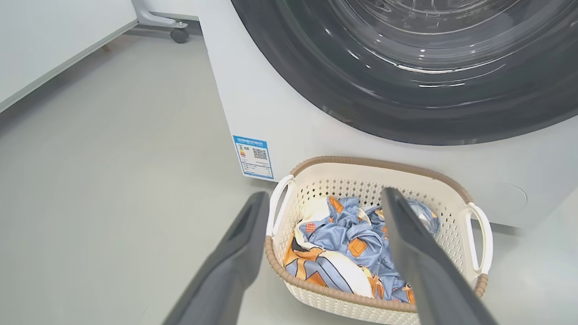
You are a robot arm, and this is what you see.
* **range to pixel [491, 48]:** 309 mm.
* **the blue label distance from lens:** 570 mm.
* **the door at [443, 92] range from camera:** 328 mm.
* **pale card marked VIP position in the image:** Not in this picture.
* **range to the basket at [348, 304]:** 350 mm.
